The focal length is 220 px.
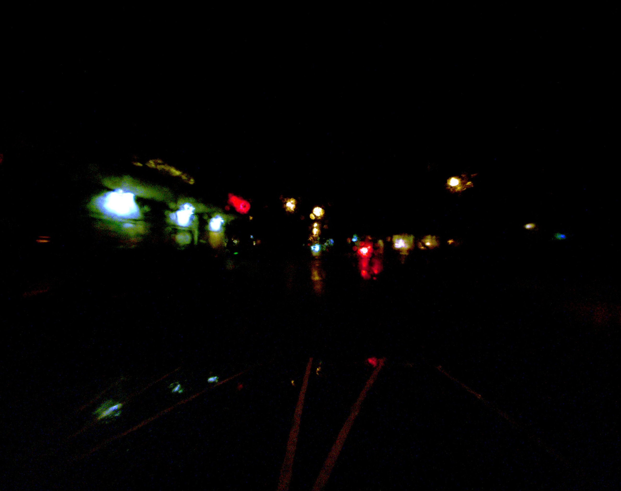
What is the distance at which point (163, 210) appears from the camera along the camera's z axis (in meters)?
10.5

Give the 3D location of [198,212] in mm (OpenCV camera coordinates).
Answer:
(-6518, -2033, 12586)

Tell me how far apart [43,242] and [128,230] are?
2543mm

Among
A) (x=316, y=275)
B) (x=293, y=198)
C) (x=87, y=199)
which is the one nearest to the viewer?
(x=87, y=199)

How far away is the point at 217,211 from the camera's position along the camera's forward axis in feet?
41.2

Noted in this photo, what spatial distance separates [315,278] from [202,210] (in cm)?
730

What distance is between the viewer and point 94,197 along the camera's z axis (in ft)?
23.5

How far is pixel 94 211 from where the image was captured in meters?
7.17

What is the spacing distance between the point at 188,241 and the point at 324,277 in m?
8.10

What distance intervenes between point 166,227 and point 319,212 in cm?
4029

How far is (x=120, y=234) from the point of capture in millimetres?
8137

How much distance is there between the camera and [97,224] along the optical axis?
7.27 metres

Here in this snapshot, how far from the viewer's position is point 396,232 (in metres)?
32.0

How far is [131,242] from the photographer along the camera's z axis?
8.62 m

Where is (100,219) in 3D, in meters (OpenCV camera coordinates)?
(-7.18, -0.97, 7.42)

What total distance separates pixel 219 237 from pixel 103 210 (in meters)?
9.15

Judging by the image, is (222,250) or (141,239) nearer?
(141,239)

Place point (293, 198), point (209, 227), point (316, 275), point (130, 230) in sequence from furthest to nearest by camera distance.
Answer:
point (293, 198)
point (209, 227)
point (316, 275)
point (130, 230)

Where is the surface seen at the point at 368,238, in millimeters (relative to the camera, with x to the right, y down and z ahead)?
(9810, -1546, 37703)

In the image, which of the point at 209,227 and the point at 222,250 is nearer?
the point at 209,227

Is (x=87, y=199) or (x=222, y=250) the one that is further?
(x=222, y=250)

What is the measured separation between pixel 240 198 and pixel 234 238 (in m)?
18.0

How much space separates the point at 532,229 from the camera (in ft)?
31.0
